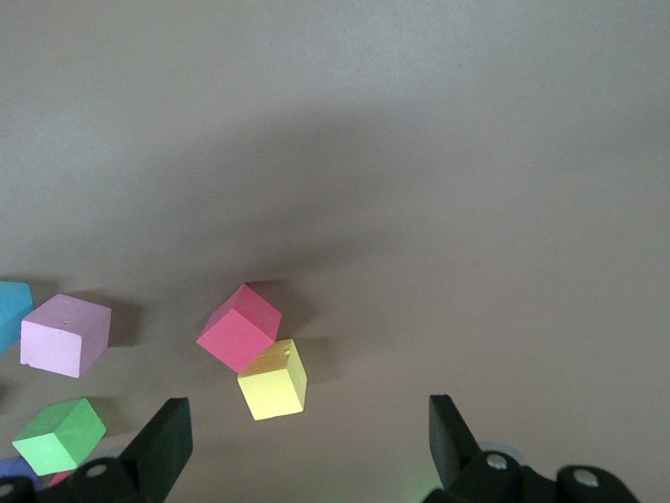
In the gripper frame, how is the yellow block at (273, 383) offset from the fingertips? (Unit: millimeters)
57 millimetres to the left, then 115 millimetres down, then 271 millimetres forward.

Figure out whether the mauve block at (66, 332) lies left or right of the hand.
Left.

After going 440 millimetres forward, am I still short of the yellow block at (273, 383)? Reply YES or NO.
NO.

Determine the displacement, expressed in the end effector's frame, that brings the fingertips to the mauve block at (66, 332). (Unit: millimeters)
274 millimetres to the left, then 54 millimetres down, then 259 millimetres forward.

